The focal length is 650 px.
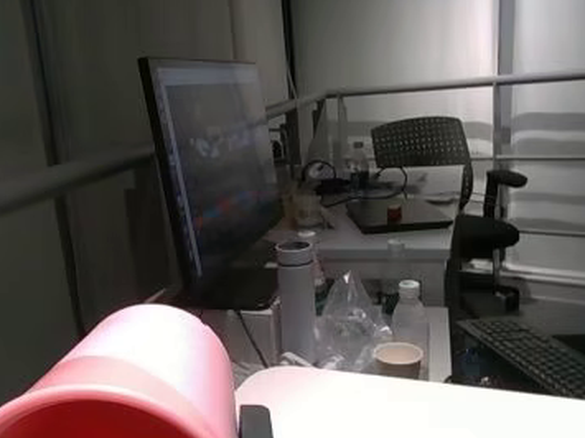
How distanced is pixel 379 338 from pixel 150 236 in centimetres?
51.1

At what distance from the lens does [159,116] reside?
94.1 cm

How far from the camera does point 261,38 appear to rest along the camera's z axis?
2.936m

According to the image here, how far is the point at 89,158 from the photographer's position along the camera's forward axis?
1.074 m

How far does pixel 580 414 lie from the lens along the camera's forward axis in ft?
2.162

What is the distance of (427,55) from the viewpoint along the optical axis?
3059 millimetres

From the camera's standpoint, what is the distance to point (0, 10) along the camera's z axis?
1.160 meters

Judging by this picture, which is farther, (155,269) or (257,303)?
(155,269)

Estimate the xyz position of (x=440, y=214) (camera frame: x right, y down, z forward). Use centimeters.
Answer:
(37.1, -0.9, 171.8)

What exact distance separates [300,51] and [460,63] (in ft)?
2.478

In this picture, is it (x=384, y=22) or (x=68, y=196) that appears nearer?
(x=68, y=196)

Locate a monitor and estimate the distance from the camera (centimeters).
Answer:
[211, 178], 112.6 centimeters

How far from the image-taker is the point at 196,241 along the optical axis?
101.0cm

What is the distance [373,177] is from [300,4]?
4.168 ft

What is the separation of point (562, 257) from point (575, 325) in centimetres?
35.2

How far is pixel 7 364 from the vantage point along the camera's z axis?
1136 mm

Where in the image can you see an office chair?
[422,144]

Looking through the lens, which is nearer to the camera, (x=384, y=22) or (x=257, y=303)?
(x=257, y=303)

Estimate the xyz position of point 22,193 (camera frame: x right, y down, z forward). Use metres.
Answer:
(-0.380, -0.037, 0.868)
